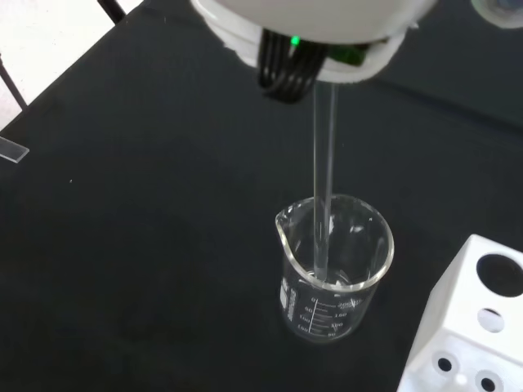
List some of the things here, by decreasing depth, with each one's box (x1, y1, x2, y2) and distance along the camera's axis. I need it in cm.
1. clear plastic strip: [0, 136, 29, 163], 47.3 cm
2. clear glass beaker: [275, 194, 394, 343], 33.9 cm

